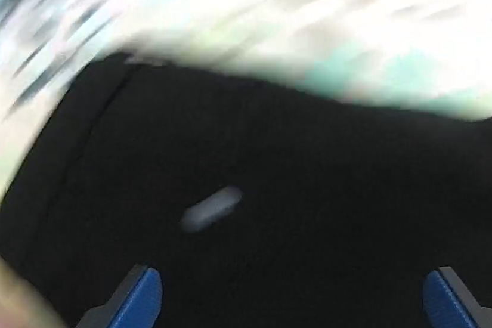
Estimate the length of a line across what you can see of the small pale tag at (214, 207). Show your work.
True size ≈ 3.7 cm
Opposite edges: (180, 227), (242, 192)
Apparent size = √((242 - 180)² + (227 - 192)²) = 71 px
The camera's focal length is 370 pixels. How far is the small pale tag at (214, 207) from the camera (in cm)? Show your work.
Distance = focal length × true size / apparent size = 370 × 3.7 / 71 = 19.3 cm
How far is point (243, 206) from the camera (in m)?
0.186
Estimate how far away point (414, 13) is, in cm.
28.1
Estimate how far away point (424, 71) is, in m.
0.246
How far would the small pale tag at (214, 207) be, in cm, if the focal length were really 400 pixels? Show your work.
Distance = focal length × true size / apparent size = 400 × 3.7 / 71 = 20.8 cm
